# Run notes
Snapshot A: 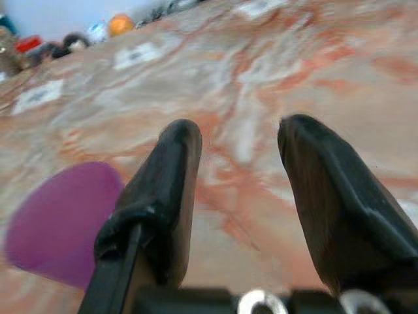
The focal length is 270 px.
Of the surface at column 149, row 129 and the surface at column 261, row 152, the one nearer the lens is the surface at column 261, row 152.
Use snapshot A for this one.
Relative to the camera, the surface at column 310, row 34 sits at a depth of 0.425 metres.
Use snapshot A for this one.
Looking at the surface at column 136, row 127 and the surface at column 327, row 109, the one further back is the surface at column 136, row 127.
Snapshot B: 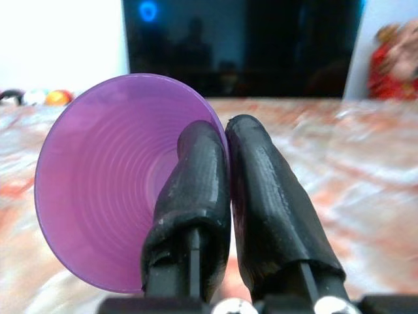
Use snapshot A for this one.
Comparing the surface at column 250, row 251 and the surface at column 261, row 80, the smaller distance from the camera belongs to the surface at column 250, row 251.
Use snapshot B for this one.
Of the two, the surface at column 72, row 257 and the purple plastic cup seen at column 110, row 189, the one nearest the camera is the surface at column 72, row 257.
